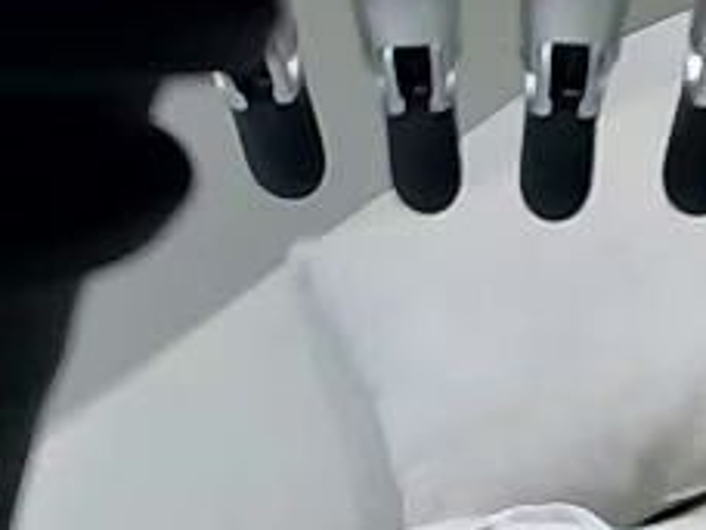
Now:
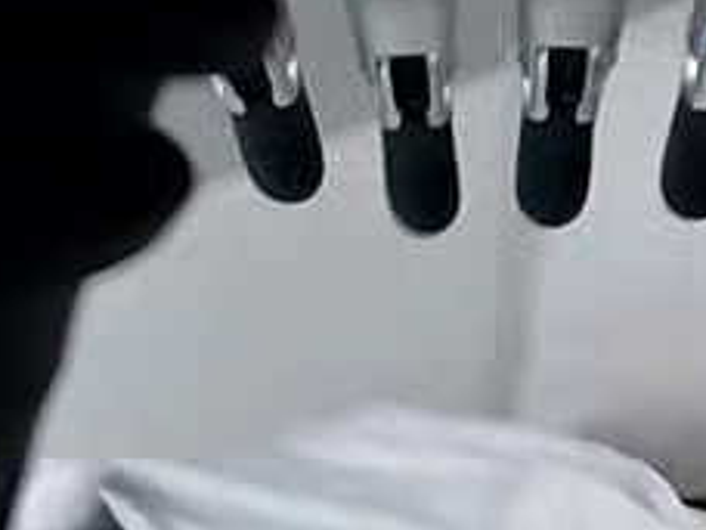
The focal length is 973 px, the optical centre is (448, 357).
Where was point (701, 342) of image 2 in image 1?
[547, 418]
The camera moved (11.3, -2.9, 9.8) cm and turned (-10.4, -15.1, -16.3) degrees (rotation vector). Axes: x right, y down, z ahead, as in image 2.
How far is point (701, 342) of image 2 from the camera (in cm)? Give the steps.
In image 1: (547, 418)
Lens distortion: small
With the camera's turn undone = (547, 418) rotated by (10.4, 15.1, 16.3) degrees = (820, 306)
Shift in x = 820 − 701 = 119 px
Pixels from centre = 820 − 448 = 372 px
Depth = (focal length × move right − pixels from centre × move ahead) / shift = (973 × 11.3 − 372 × 9.8) / 119 = (10994.9 − 3645.6) / 119 = 7349.3 / 119 = 61.8 cm
